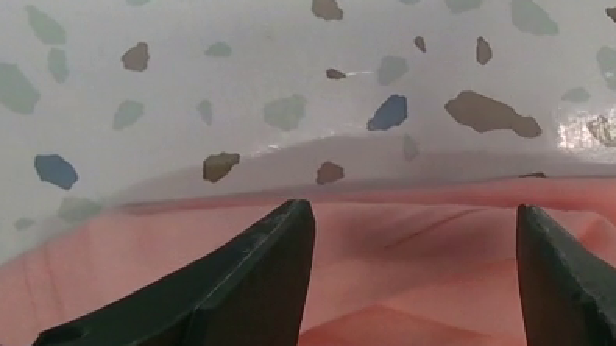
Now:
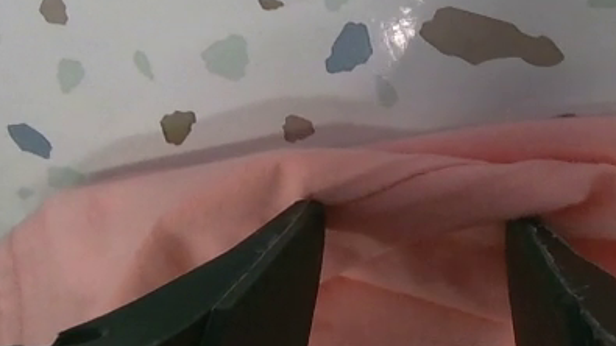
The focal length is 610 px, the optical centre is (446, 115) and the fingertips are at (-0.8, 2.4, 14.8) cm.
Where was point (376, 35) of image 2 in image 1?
[412, 105]
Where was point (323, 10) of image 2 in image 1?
[376, 83]
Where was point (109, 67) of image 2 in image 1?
[171, 111]
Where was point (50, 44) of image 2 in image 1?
[119, 86]
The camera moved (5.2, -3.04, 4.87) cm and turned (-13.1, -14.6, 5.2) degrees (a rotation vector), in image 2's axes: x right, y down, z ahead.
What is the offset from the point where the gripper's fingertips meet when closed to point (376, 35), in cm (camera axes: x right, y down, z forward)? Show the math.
Match in image 1: (412, 105)
Lens distortion: small
Corrected for the turn = (412, 105) rotated by (13.1, 14.6, -5.2) degrees = (564, -44)
Parallax in x = 564 − 376 = 188 px
Pixels from centre = 564 − 446 = 118 px
Depth = (focal length × move right − pixels from centre × move ahead) ÷ parallax = (610 × 5.2 − 118 × 4.87) ÷ 188 = (3172 − 574.66) ÷ 188 = 2597.34 ÷ 188 = 13.8 cm
Right of the camera = (x − centre x) × depth ÷ focal length = (376 − 446) × 13.8 ÷ 610 = -1.6 cm
Down from the camera = (y − centre y) × depth ÷ focal length = (35 − 115) × 13.8 ÷ 610 = -1.8 cm
From the fingertips = (right, down, depth) − fingertips = (-1.6, -1.8, 13.8) − (-0.8, 2.4, 14.8) = (-0.8, -4.2, -1.0) cm
Would the fingertips close on that exact spot? no
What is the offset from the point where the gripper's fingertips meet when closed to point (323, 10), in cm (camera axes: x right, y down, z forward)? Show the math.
Match in image 1: (376, 83)
Lens distortion: small
Corrected for the turn = (376, 83) rotated by (13.1, 14.6, -5.2) degrees = (524, -62)
Parallax in x = 524 − 323 = 201 px
Pixels from centre = 524 − 446 = 78 px
Depth = (focal length × move right − pixels from centre × move ahead) ÷ parallax = (610 × 5.2 − 78 × 4.87) ÷ 201 = (3172 − 379.86) ÷ 201 = 2792.14 ÷ 201 = 13.9 cm
Right of the camera = (x − centre x) × depth ÷ focal length = (323 − 446) × 13.9 ÷ 610 = -2.8 cm
Down from the camera = (y − centre y) × depth ÷ focal length = (10 − 115) × 13.9 ÷ 610 = -2.4 cm
From the fingertips = (right, down, depth) − fingertips = (-2.8, -2.4, 13.9) − (-0.8, 2.4, 14.8) = (-2.0, -4.8, -0.9) cm
Would the fingertips close on that exact spot? no
